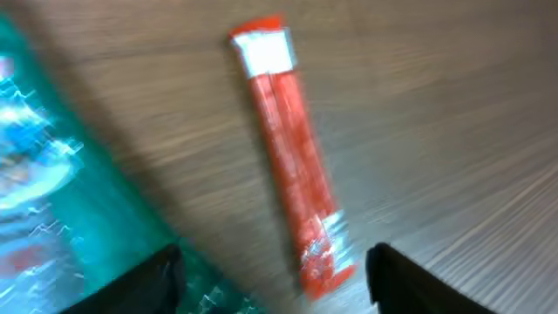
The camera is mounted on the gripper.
> Shift the hand to face the red stick pack: how much over and up or down?
8 mm right; 6 mm up
> The red stick pack — how far ahead of the fingertips along the approach axis?
65 mm
